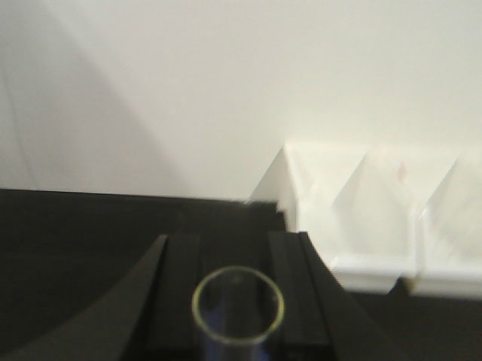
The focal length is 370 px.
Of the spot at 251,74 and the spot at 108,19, the spot at 251,74 is lower.
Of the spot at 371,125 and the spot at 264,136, the spot at 264,136 is lower.
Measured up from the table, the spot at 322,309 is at thirty-one centimetres.
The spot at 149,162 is six centimetres above the table.
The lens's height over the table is thirty-eight centimetres.
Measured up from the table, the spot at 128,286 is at thirty-one centimetres.
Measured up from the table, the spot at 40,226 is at zero centimetres.
